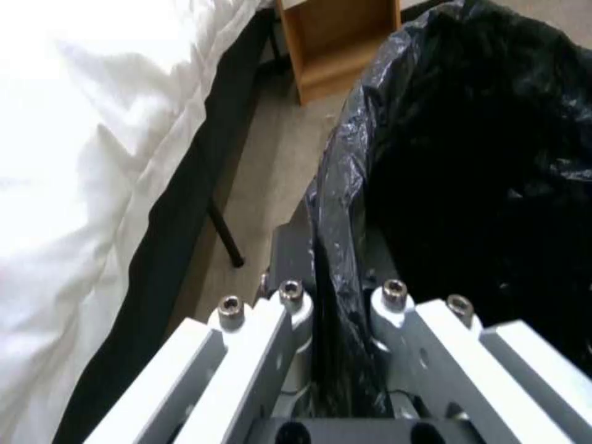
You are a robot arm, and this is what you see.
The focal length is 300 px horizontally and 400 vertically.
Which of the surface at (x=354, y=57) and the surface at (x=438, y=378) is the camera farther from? the surface at (x=354, y=57)
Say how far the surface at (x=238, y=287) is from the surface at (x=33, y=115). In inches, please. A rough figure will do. 21 inches
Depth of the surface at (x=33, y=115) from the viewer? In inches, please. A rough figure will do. 11 inches
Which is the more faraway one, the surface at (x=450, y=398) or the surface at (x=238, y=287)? the surface at (x=238, y=287)
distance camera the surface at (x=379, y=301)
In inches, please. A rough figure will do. 3 inches
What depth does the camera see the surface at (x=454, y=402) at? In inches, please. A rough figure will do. 3 inches
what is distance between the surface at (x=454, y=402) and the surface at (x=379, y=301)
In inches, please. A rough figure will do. 1 inch
